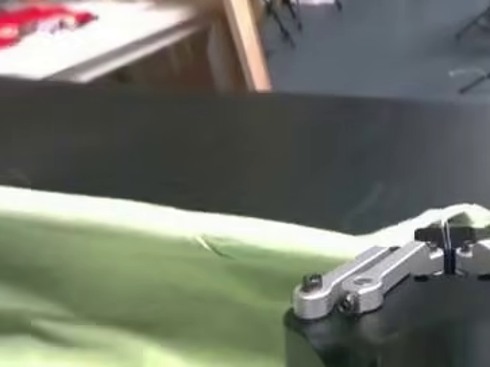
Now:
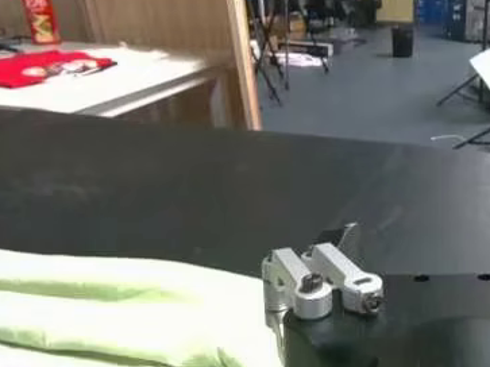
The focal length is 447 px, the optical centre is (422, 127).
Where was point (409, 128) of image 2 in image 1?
[426, 64]
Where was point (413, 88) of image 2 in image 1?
[430, 21]
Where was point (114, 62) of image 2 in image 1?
[94, 16]
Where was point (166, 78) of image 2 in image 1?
[152, 31]
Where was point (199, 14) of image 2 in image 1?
out of view
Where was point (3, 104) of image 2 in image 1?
out of view
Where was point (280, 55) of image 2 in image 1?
out of view
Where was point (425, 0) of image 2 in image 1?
out of view
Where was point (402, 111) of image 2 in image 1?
[419, 46]
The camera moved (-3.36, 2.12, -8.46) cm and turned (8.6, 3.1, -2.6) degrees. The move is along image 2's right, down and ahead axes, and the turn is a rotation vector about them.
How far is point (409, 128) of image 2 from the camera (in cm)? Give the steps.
Match in image 1: (426, 64)
Lens distortion: small
Corrected for the turn = (426, 64) rotated by (-8.6, -3.1, 2.6) degrees = (403, 131)
Shift in x = 403 - 409 = -6 px, too small to triangulate
Estimated depth ≈ 307.9 cm
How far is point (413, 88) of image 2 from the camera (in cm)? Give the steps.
Match in image 1: (430, 21)
Lens distortion: small
Corrected for the turn = (430, 21) rotated by (-8.6, -3.1, 2.6) degrees = (409, 90)
Shift in x = 409 - 413 = -4 px, too small to triangulate
Estimated depth ≈ 407.4 cm
